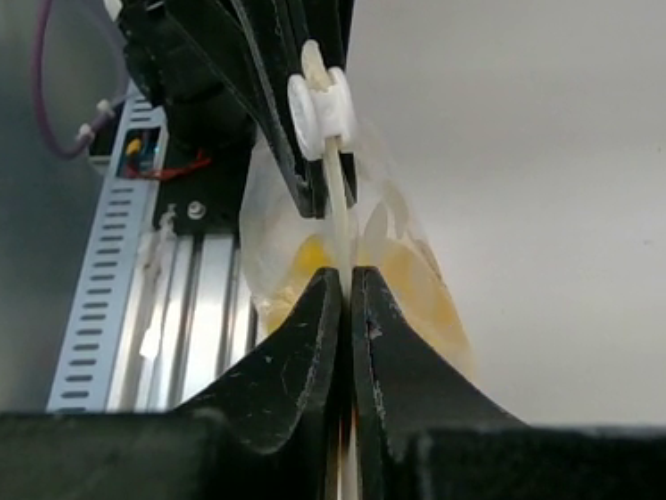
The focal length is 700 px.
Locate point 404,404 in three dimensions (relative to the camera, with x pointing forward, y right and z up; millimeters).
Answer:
(81, 8, -17)

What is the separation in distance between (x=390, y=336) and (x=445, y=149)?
17.95 inches

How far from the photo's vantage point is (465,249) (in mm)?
497

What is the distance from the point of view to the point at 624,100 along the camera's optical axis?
549 millimetres

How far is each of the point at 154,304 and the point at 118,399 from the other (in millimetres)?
69

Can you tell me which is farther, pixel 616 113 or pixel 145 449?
pixel 616 113

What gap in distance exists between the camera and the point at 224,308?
0.497 m

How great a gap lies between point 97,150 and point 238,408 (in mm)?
547

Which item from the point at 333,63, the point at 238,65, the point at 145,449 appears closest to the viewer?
the point at 145,449

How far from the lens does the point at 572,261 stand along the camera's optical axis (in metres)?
0.482

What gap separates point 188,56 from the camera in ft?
1.484

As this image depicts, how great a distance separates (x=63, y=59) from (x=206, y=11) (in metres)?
0.531

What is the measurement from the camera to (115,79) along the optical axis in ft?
2.057

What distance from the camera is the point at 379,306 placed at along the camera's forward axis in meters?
0.118

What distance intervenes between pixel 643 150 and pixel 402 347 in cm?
48.9

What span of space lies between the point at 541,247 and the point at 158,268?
277 millimetres

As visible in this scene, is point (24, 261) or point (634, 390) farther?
point (24, 261)

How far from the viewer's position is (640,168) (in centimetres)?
51.4

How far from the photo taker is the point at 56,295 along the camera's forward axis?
0.517m

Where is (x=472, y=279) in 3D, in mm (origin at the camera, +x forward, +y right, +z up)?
(484, 97, -20)

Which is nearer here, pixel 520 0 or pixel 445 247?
pixel 445 247

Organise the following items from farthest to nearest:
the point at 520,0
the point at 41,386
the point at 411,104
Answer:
1. the point at 520,0
2. the point at 411,104
3. the point at 41,386

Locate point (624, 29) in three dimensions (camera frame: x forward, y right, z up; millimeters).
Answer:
(590, 257, 194)
